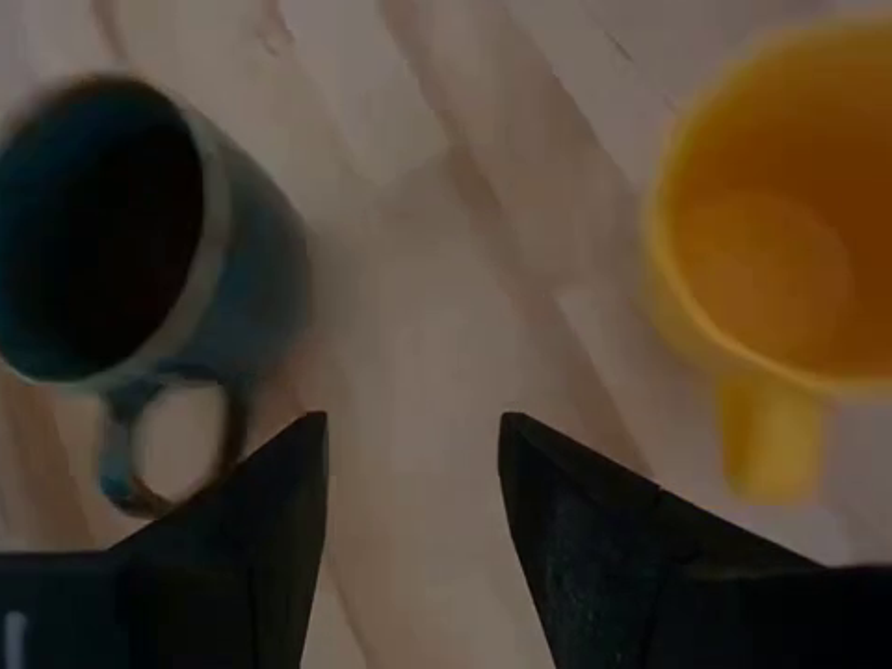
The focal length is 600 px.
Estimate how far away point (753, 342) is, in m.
0.21
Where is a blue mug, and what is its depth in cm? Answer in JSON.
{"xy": [136, 261], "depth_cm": 25.2}
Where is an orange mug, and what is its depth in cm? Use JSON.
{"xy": [805, 212], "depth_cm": 21.1}
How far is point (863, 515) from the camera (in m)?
0.20
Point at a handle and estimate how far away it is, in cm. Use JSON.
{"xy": [772, 415], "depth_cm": 14.5}
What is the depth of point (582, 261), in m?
0.24
